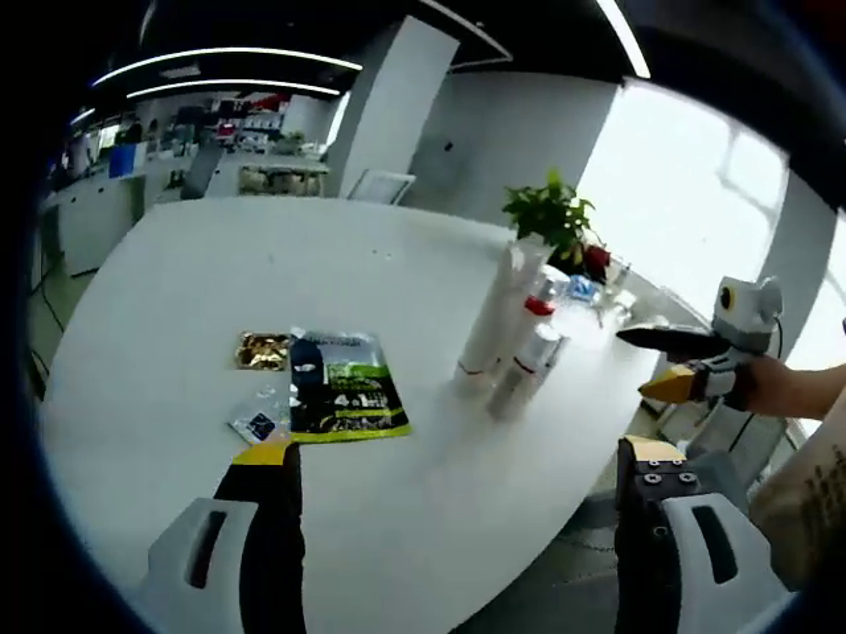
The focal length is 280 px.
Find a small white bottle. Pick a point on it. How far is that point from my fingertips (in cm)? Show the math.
Where the fingertips would meet: at (445, 432), depth ≈ 12.4 cm
Small white bottle: at (516, 390), depth ≈ 28.7 cm
Forward = object depth - fingertip depth = 28.7 - 12.4 = 16.3 cm
Right of the fingertips ≈ 7.2 cm
Down from the fingertips ≈ 2.0 cm
Total distance = √(forward² + right² + down²) = √(16.3² + 7.2² + 2.0²) = 17.9 cm
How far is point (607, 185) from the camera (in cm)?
185.9
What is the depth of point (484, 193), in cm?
263.8
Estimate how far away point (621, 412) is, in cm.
40.4
